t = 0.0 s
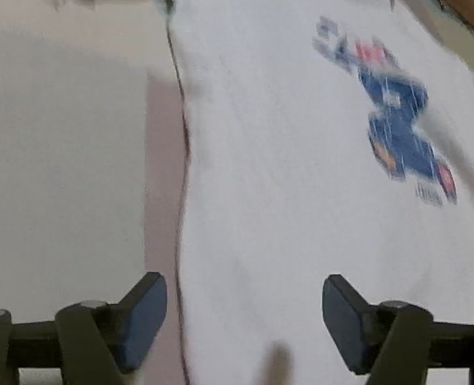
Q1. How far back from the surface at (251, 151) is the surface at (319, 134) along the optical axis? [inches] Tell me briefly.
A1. Just about 1.7 inches.

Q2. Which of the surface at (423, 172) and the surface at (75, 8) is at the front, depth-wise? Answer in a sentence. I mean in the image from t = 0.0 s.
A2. It's the surface at (75, 8).

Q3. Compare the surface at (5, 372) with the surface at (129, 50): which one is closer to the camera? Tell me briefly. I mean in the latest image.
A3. The surface at (5, 372), I think.

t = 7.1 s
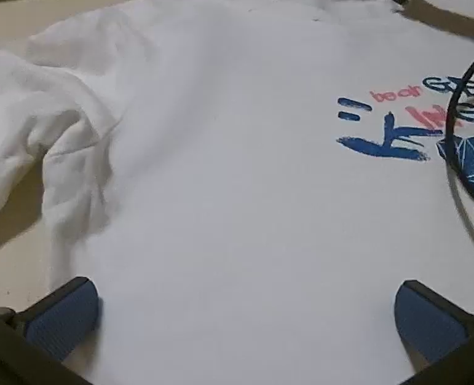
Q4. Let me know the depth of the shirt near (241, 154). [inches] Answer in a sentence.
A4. The shirt near (241, 154) sits about 7.6 inches away.

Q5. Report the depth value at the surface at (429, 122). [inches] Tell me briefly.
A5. 8.5 inches, roughly.

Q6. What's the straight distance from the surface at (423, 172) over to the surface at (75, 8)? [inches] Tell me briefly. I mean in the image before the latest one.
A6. Around 11.0 inches, point to point.

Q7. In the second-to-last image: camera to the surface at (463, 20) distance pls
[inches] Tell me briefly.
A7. 28.4 inches.

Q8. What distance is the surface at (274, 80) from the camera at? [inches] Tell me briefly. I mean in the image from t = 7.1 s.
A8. About 9.3 inches.

